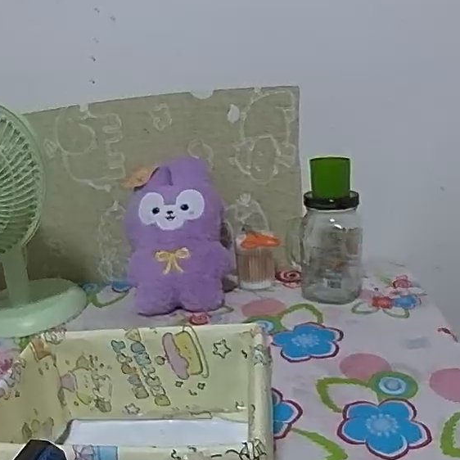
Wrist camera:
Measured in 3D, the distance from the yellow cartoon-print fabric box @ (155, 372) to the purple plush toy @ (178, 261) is 25.8 centimeters.
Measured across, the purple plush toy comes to 12.7 centimeters.
